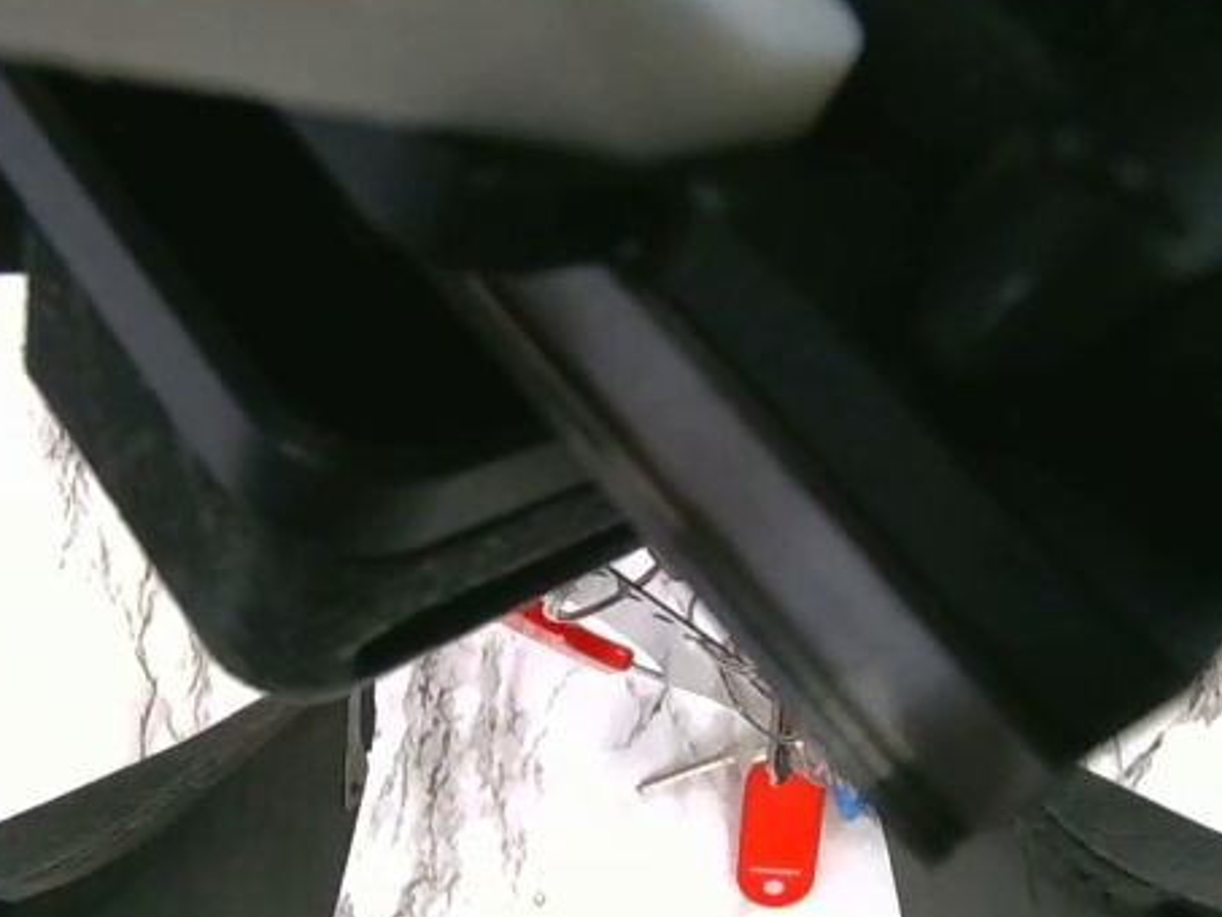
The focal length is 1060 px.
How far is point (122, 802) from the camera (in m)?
0.09
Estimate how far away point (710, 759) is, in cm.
30.8
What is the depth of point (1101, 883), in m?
0.07
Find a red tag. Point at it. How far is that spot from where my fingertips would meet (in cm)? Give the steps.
Where the fingertips would meet: pixel (614, 672), depth ≈ 14.9 cm
Red tag: pixel (780, 810), depth ≈ 29.4 cm
Ahead = object depth - fingertip depth = 29.4 - 14.9 = 14.5 cm
Right of the fingertips ≈ 4.0 cm
Down from the fingertips ≈ 5.7 cm
Distance = √(ahead² + right² + down²) = √(14.5² + 4.0² + 5.7²) = 16.1 cm
